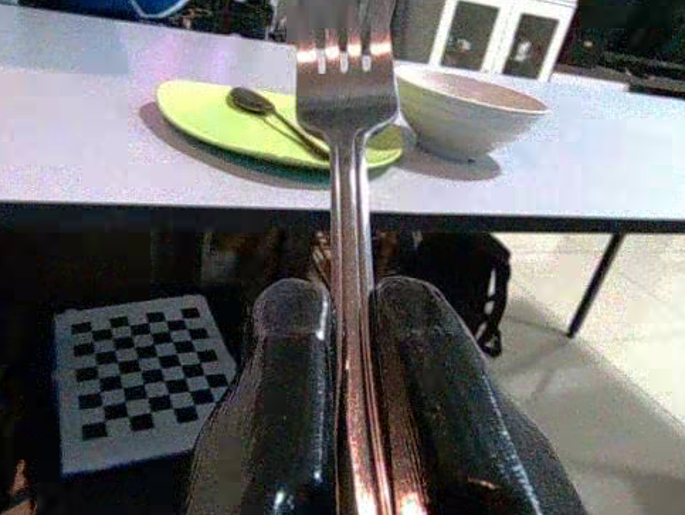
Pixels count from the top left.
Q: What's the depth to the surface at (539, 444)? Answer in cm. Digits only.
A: 6.6
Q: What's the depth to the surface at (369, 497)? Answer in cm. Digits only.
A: 7.5
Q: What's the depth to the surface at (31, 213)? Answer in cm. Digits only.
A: 31.8
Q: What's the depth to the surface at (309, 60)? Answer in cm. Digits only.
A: 14.1
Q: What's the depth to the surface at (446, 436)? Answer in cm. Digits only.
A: 6.2
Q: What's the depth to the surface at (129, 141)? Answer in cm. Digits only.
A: 42.6
